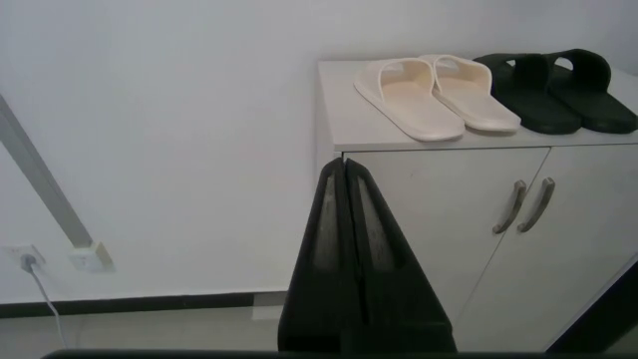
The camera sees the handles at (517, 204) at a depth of 35.3 centimetres.
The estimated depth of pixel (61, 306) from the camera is 77.5 centimetres.
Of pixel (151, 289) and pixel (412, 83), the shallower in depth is pixel (412, 83).
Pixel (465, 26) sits 48.5 centimetres from the camera.
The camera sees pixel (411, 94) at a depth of 34.4 centimetres.
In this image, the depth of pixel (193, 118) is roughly 52.3 centimetres.
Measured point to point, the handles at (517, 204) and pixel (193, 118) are 46.9 centimetres apart.
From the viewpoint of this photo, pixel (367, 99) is 35.7 centimetres away.
